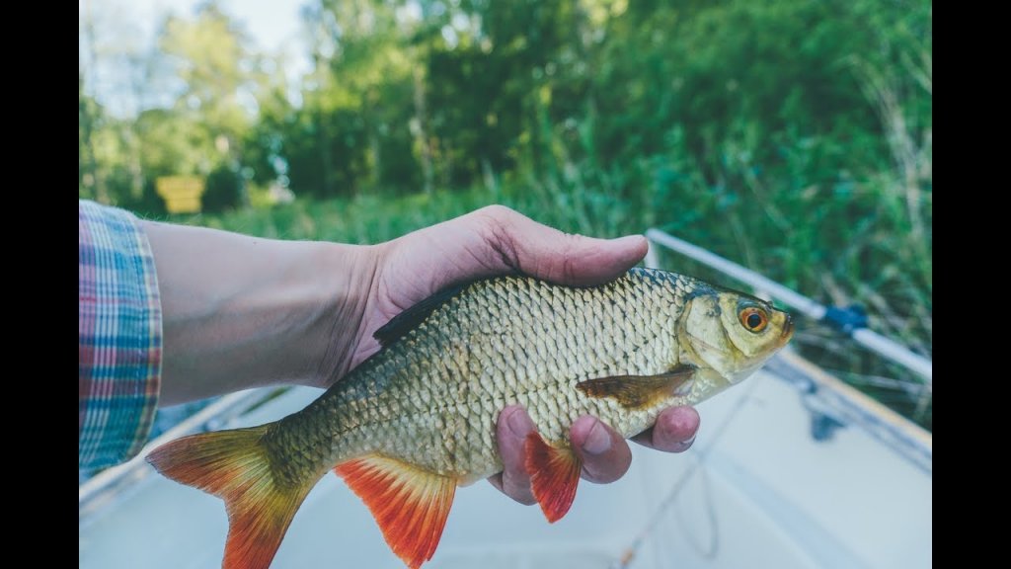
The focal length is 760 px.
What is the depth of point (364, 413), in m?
0.326
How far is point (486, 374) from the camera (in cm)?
32.4
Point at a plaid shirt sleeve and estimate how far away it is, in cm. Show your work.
Location: (115, 336)
Edges: (115, 208), (116, 461)
Size in the image = √((116 − 115)² + (461 − 208)²) = 253 px
Real size ≈ 10.5 cm
Distance from the camera = focal length × real size / size in the image = 760 × 10.5 / 253 = 31.5 cm
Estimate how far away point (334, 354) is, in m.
0.429
